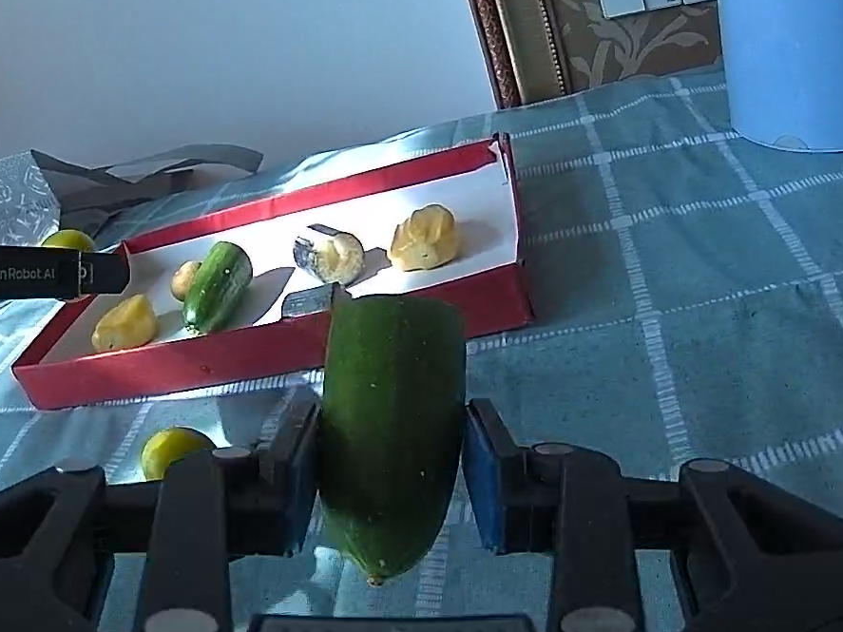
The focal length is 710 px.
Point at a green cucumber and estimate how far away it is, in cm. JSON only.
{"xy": [394, 363], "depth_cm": 12.8}
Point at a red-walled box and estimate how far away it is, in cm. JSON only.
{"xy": [469, 179], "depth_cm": 49.4}
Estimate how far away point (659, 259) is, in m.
0.360
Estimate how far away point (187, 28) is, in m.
0.836
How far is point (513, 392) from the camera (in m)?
0.301
